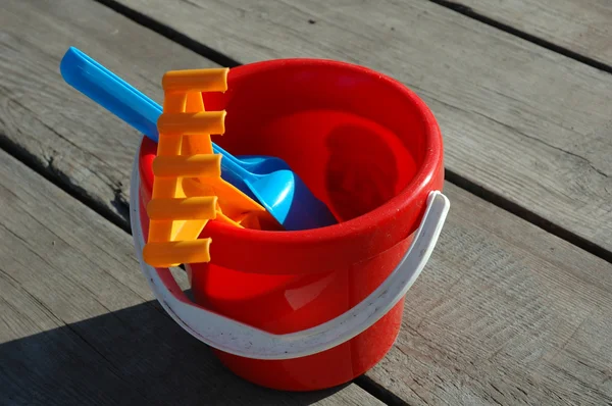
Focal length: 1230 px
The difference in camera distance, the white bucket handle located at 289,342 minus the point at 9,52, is -33 centimetres.
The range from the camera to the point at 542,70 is 101 centimetres.
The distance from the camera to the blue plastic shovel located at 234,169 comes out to 76 centimetres.
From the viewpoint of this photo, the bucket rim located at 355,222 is 67 centimetres away.
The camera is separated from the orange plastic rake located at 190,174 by 66 centimetres.
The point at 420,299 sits 84 centimetres from the camera.
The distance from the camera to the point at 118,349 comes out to 81 centimetres.
